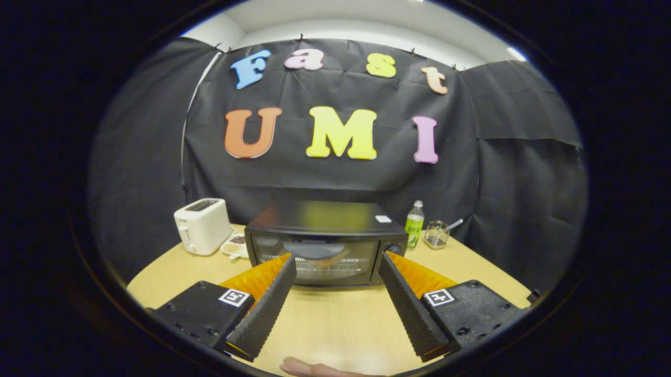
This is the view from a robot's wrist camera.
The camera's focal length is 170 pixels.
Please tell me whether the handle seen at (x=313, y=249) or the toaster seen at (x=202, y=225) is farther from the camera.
the toaster
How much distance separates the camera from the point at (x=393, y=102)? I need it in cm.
about 81.6 centimetres
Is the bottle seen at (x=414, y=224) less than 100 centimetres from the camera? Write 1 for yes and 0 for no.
1
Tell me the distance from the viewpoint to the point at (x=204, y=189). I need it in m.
about 0.747 metres
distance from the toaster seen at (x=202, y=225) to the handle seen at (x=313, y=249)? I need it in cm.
about 39.2 centimetres
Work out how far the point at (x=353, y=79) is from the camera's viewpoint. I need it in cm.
about 77.6 centimetres
